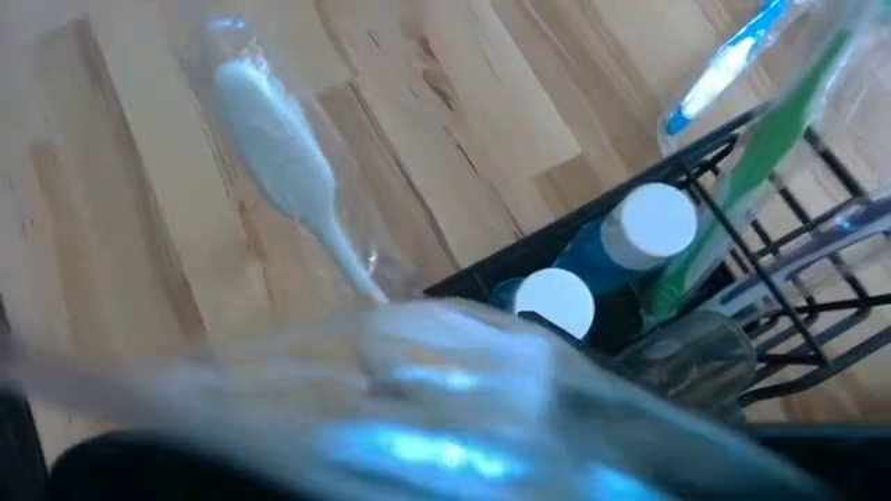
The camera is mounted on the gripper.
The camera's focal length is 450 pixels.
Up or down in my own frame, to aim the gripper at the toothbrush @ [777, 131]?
up
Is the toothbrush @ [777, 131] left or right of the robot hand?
right
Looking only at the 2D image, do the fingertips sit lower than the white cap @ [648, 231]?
yes
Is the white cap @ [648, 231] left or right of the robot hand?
right
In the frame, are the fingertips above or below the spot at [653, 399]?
above
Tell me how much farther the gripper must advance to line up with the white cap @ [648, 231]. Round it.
0.03 m
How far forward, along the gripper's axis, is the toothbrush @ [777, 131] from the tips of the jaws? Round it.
0.04 m
